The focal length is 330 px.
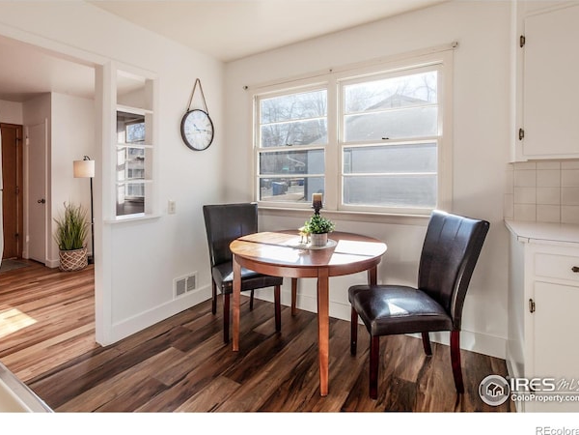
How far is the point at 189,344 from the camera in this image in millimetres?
2389

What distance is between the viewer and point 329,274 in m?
1.78

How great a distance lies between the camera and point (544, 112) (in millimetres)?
1796

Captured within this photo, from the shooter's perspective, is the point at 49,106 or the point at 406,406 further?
the point at 49,106

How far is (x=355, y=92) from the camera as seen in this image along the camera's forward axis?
2728 mm

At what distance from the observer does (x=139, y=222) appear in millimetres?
2620

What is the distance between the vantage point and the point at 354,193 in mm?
2789

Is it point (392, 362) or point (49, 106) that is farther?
point (49, 106)

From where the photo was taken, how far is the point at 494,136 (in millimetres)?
2164

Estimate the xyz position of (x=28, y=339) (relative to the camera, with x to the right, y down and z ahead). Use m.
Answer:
(-1.96, 0.92, 2.46)

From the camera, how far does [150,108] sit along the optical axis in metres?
2.67

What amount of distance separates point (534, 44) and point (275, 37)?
72.9 inches

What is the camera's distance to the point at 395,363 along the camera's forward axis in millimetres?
2127

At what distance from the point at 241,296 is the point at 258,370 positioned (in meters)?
1.31

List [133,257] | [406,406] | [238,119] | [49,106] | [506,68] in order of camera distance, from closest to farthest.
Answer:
[406,406], [506,68], [133,257], [238,119], [49,106]

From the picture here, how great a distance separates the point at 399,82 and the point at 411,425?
236cm

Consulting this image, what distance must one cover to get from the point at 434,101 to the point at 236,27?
1.63 meters

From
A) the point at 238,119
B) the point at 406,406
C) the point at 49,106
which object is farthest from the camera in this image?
the point at 49,106

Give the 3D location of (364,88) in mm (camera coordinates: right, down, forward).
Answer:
(611, -1053, 2691)

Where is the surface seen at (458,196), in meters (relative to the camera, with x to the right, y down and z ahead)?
(1.19, -0.15, 2.31)

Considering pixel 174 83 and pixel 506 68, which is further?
pixel 174 83

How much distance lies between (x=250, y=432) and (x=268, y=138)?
8.96 feet

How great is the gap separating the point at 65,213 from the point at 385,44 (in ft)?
15.2
